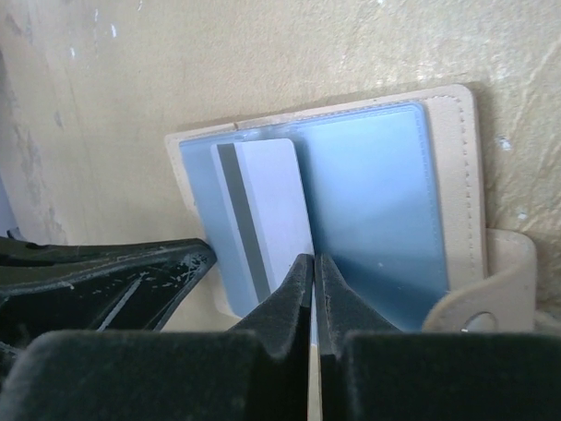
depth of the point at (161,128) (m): 0.231
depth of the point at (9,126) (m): 0.490
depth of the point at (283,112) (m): 0.157
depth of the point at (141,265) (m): 0.195
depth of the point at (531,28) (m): 0.089
